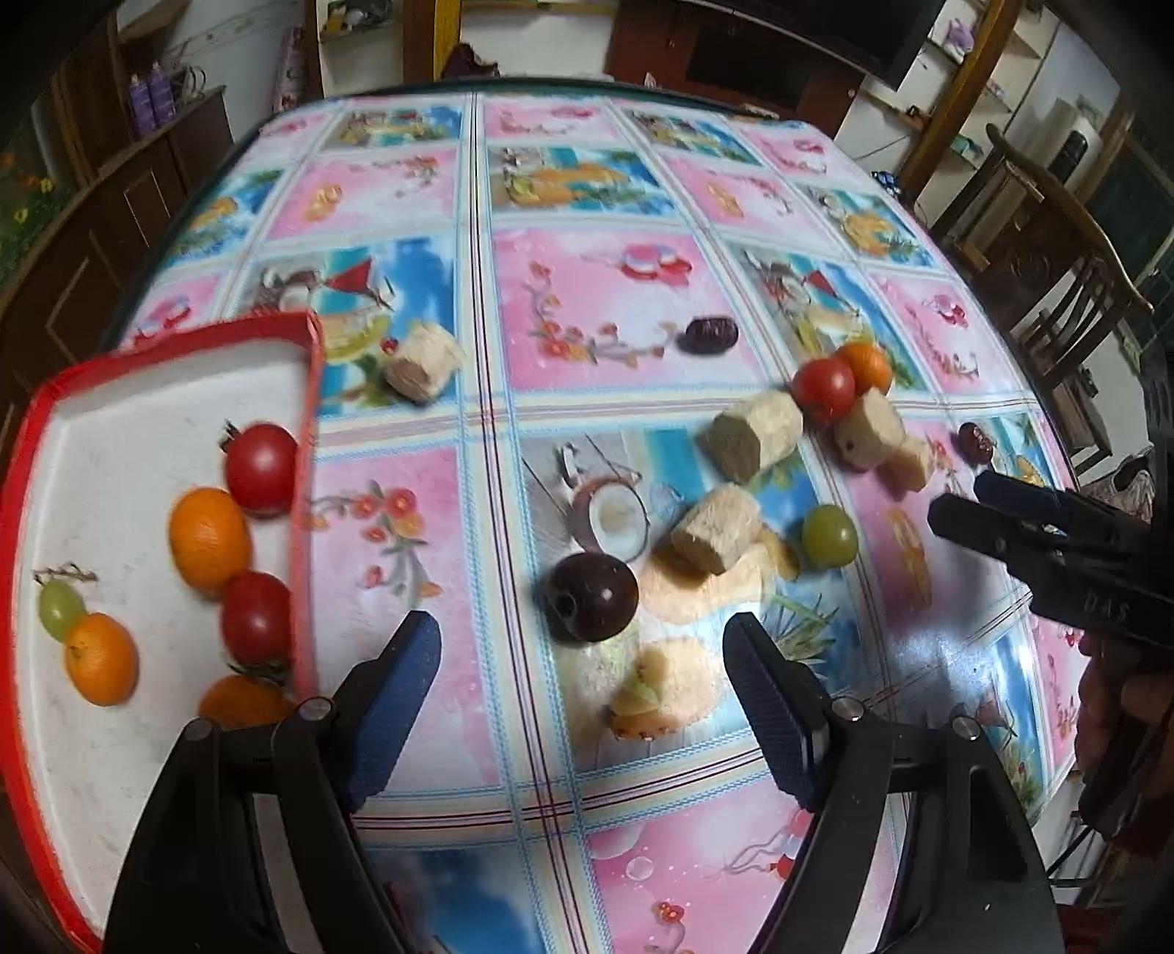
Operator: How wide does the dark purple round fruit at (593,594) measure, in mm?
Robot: Approximately 26 mm.
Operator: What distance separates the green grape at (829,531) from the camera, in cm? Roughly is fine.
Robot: 15 cm from the camera.
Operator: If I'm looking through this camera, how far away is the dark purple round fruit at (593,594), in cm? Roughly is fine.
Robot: Looks like 13 cm.
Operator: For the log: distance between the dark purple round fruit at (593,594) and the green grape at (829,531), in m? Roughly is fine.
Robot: Somewhere around 0.09 m.
